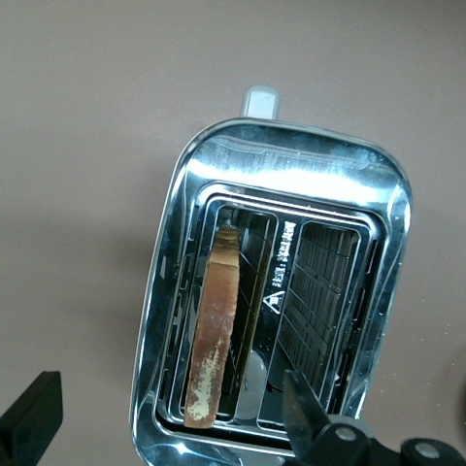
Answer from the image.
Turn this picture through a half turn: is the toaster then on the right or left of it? Left.
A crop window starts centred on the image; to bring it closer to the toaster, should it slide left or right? Right.
